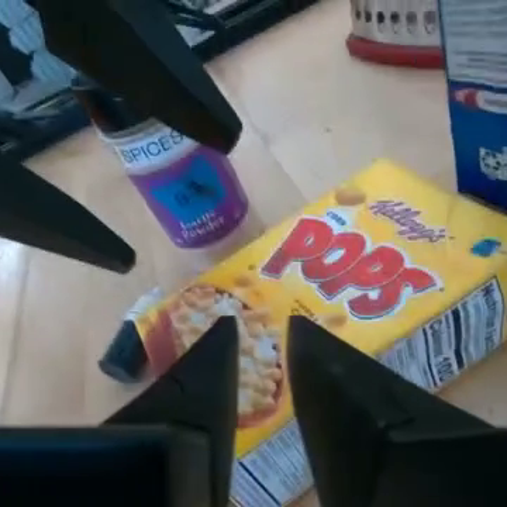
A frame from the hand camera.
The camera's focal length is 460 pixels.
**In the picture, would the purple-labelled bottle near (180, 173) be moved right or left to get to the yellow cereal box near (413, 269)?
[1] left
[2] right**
2

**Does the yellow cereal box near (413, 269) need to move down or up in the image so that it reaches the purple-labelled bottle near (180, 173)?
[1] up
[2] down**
1

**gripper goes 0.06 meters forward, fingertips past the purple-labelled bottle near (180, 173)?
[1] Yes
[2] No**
2

